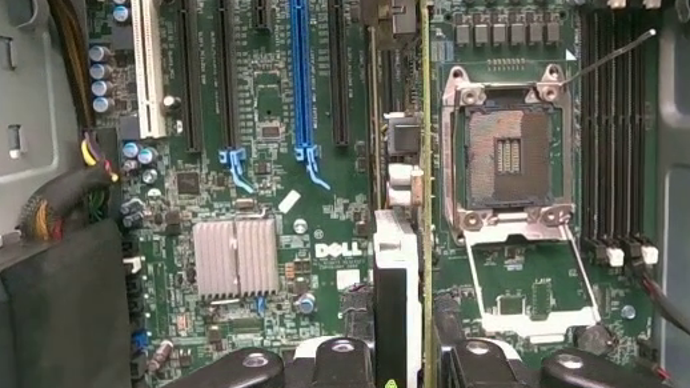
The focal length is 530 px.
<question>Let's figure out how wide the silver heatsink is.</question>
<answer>46 mm.</answer>
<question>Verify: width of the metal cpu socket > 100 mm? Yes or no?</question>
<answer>No.</answer>
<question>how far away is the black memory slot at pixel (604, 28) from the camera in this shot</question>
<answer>299 mm.</answer>
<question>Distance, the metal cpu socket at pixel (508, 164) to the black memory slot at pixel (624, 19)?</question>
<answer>107 mm.</answer>
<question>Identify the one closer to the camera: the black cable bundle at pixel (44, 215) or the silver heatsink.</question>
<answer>The black cable bundle.</answer>
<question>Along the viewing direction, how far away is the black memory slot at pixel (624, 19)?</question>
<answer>300 mm.</answer>
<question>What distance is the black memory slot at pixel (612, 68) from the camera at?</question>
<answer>302 mm.</answer>
